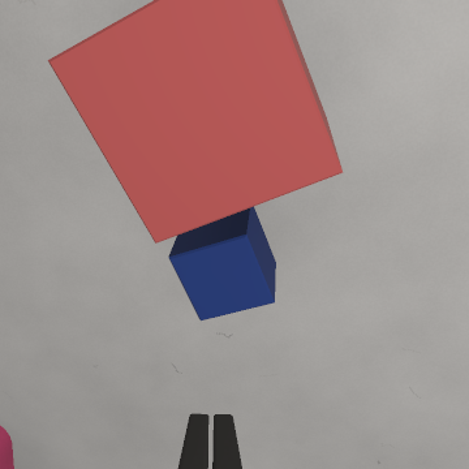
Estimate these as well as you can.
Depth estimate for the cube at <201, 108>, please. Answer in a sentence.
Relative to the camera, the cube at <201, 108> sits at a depth of 10.6 cm.
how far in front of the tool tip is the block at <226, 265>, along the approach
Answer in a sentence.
The forward distance from the fingertips along the tool axis to the block at <226, 265> is 5.4 cm.
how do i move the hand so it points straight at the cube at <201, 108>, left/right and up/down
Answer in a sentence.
The gripper is lined up with the cube at <201, 108> once it moves 0.2 cm left and 7.2 cm up.
